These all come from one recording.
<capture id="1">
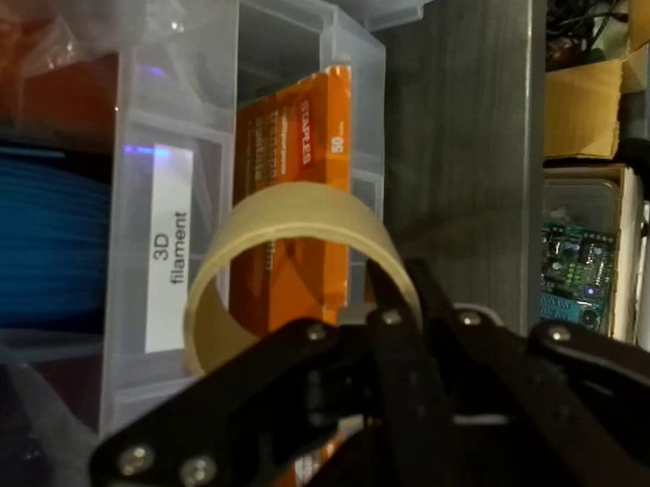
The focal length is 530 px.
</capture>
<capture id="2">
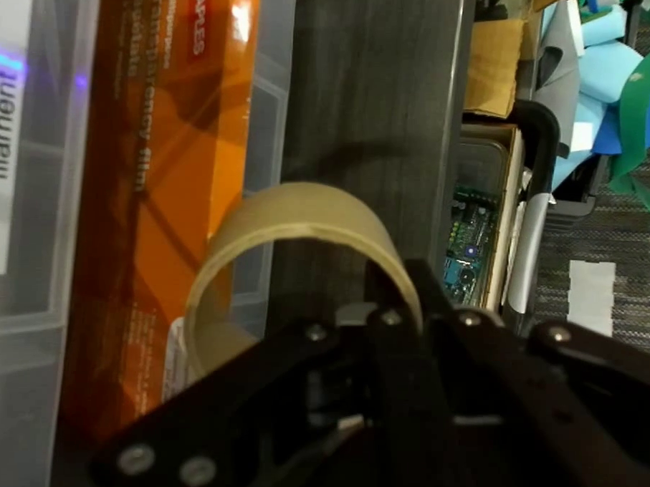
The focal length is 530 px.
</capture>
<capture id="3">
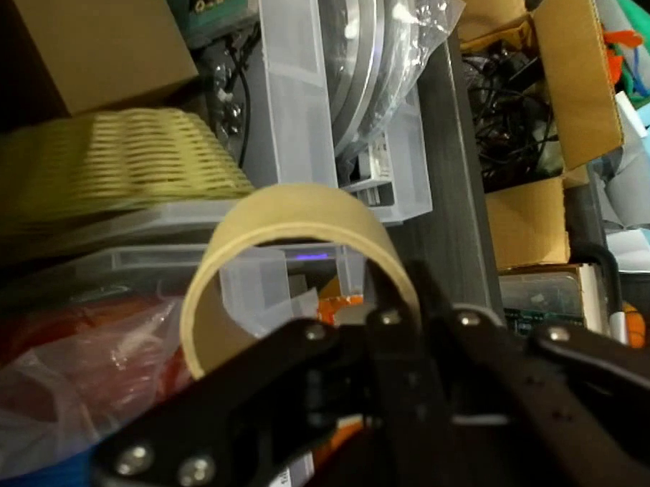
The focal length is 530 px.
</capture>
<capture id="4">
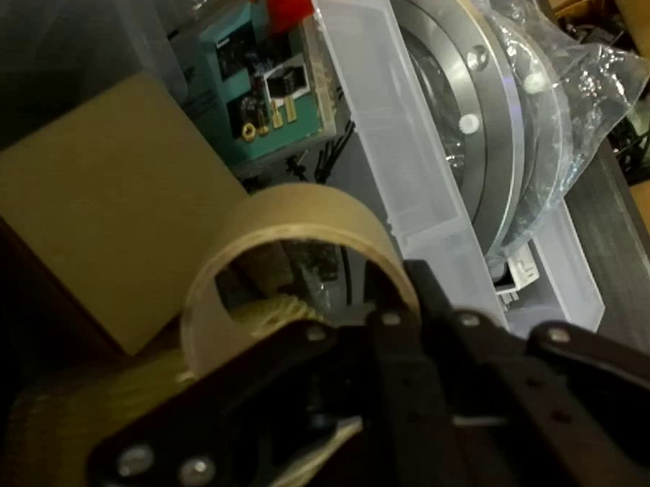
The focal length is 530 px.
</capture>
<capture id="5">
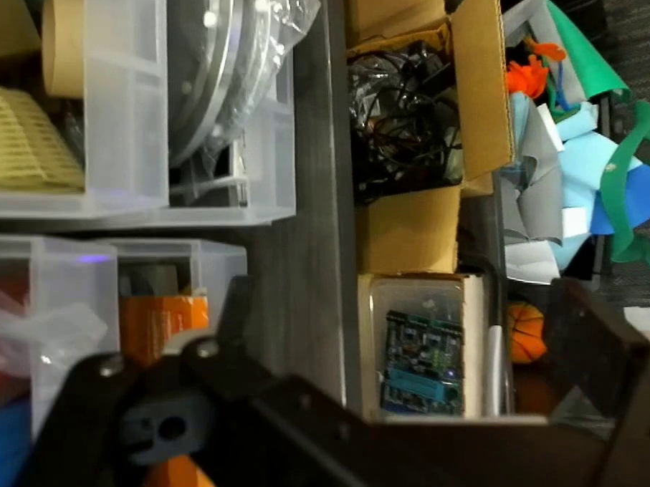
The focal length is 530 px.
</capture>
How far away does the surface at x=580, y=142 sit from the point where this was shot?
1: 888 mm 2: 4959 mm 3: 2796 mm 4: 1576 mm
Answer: 1
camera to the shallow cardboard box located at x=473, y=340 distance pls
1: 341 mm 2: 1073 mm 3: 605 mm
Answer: 3
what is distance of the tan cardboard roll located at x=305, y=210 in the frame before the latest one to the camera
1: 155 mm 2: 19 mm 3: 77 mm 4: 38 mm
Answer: 1
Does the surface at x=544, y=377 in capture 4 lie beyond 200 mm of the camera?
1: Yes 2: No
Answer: 2
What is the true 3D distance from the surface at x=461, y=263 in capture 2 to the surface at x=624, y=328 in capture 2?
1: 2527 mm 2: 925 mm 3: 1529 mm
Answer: 2
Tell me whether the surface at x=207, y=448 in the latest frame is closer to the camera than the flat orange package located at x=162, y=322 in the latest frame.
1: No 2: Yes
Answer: 2
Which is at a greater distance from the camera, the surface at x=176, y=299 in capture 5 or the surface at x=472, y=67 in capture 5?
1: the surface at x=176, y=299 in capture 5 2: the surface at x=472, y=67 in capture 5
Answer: 2
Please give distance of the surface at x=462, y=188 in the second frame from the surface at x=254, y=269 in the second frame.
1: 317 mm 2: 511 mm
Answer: 1
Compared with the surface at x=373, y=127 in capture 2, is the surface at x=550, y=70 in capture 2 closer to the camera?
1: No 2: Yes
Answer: 1
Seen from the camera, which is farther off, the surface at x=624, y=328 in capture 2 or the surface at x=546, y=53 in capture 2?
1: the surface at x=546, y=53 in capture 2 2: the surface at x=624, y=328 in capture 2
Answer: 2
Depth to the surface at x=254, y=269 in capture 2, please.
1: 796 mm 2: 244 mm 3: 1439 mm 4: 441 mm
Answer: 2
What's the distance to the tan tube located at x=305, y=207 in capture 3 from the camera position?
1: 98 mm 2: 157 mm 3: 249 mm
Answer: 2
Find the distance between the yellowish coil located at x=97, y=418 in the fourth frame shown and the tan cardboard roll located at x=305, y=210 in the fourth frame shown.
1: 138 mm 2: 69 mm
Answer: 1
